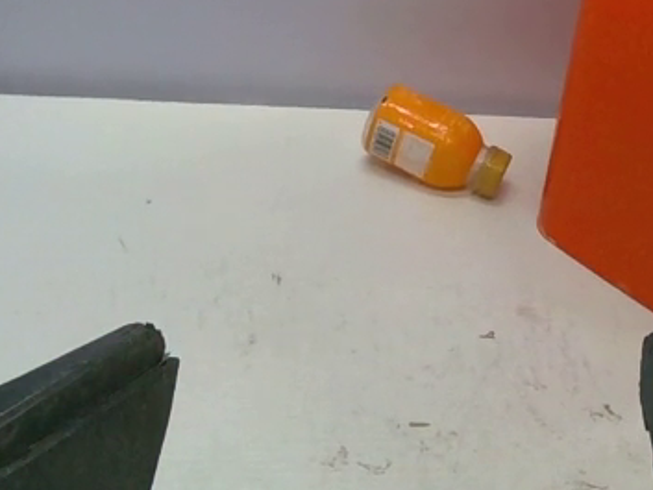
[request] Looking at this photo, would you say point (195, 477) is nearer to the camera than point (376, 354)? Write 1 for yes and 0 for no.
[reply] 1
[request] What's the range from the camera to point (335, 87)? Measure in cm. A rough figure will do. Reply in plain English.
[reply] Maybe 75 centimetres.
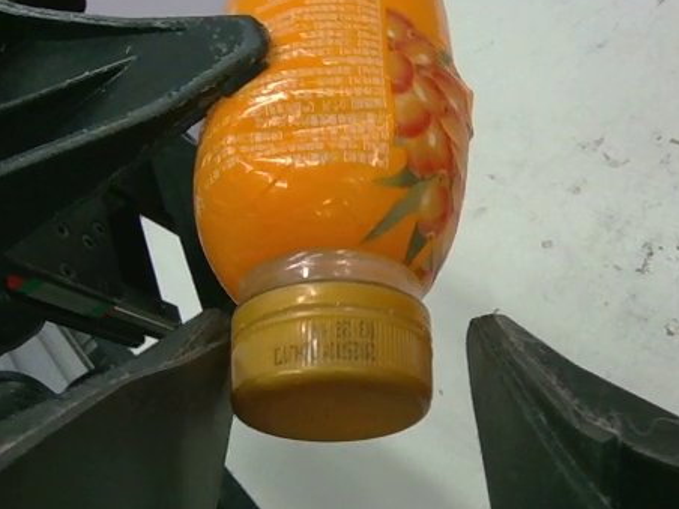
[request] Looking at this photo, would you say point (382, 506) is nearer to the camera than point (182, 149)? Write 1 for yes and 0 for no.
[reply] 0
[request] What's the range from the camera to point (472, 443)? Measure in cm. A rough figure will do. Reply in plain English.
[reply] Maybe 36 centimetres.
